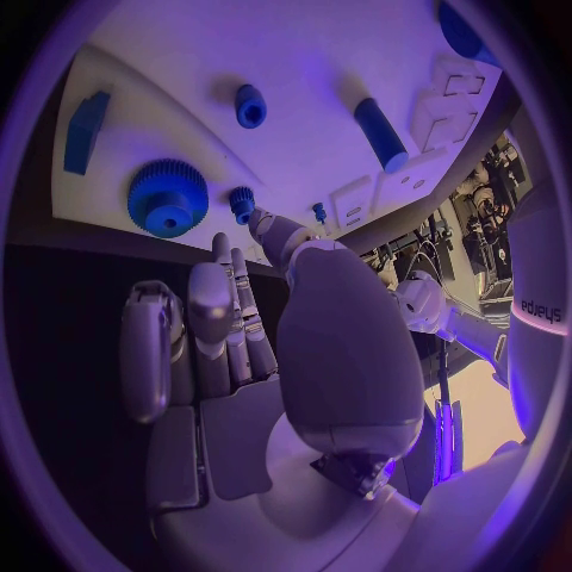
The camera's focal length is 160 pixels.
small blue gear pixel:
<242, 199>
the spot at pixel <243, 219> distance to camera (mm):
131
deeper of the spot at pixel <324, 176> and the blue cylinder at <381, 132>:
spot at pixel <324, 176>
the spot at pixel <240, 231> z distance from camera (mm):
187
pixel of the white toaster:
Not in view
pixel of the large blue gear:
<167, 197>
